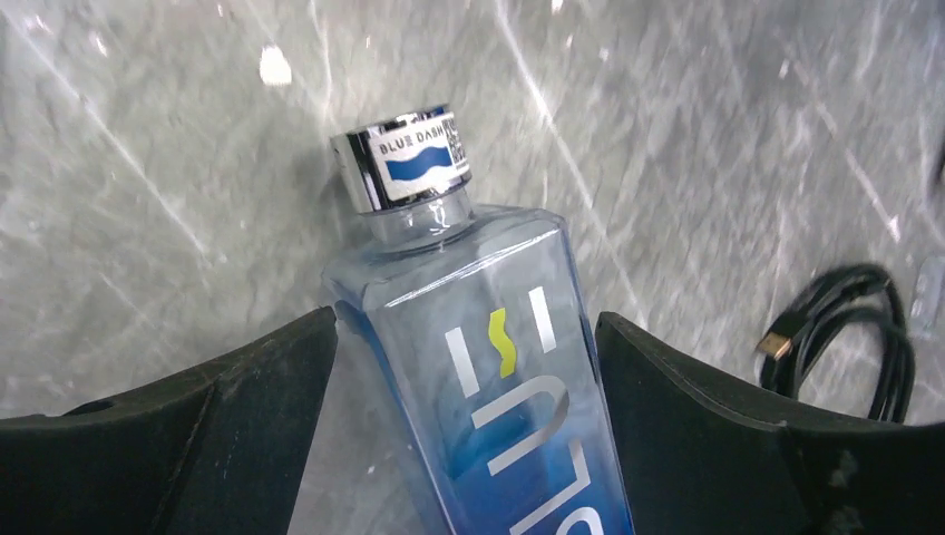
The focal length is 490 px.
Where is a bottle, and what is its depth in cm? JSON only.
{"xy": [454, 294], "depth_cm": 11.6}
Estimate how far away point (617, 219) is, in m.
0.21
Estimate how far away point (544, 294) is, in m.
0.13
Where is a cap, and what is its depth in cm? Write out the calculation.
Pixel: (401, 155)
Opposite edges: (343, 179), (460, 142)
Span in the image = √((460 - 343)² + (179 - 142)²) = 123 px
True span ≈ 3.2 cm
Depth = focal length × true span / span in the image = 490 × 3.2 / 123 = 12.7 cm
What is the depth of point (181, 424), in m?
0.08
